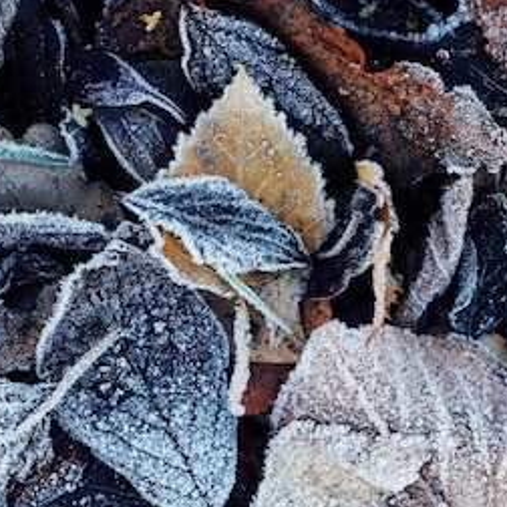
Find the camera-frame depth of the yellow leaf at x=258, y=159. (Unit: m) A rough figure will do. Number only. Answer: 0.54
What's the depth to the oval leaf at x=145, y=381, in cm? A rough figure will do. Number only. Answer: 54
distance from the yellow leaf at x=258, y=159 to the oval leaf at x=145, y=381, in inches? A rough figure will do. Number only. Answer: 3
